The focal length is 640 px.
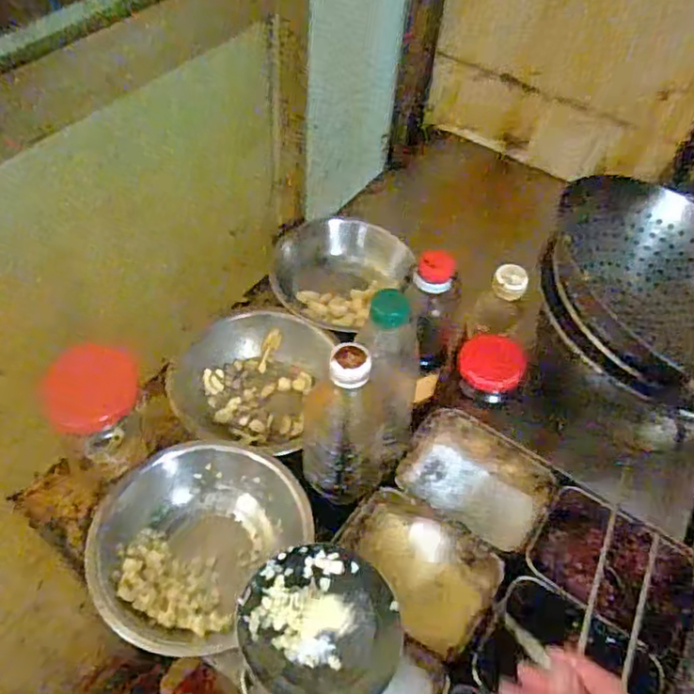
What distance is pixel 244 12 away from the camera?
1.893 ft

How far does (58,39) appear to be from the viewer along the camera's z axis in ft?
1.432

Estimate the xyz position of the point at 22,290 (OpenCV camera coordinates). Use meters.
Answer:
(-0.270, -0.047, 0.529)

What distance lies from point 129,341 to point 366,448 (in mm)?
273

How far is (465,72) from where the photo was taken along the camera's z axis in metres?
1.013

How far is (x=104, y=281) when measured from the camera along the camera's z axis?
1.957 feet

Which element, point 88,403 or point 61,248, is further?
point 88,403

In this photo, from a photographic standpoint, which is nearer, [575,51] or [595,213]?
[595,213]

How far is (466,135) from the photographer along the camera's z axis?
42.38 inches

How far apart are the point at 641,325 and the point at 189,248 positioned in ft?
1.689

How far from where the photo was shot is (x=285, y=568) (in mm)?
512

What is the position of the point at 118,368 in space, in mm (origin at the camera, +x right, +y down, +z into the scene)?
(-242, 22, 675)

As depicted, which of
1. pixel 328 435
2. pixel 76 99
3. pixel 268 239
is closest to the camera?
pixel 76 99

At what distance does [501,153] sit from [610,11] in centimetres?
26.3

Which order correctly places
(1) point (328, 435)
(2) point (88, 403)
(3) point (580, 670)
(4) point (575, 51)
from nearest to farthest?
(3) point (580, 670)
(1) point (328, 435)
(2) point (88, 403)
(4) point (575, 51)

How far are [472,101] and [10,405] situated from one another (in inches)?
32.30

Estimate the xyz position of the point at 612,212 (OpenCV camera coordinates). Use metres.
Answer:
(0.303, -0.154, 0.729)

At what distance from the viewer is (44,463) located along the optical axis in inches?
25.54

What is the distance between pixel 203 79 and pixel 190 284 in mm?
224

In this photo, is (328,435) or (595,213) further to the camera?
(595,213)

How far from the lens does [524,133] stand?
3.391ft

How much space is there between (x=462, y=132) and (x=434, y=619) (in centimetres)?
80.2

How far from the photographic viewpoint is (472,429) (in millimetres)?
656
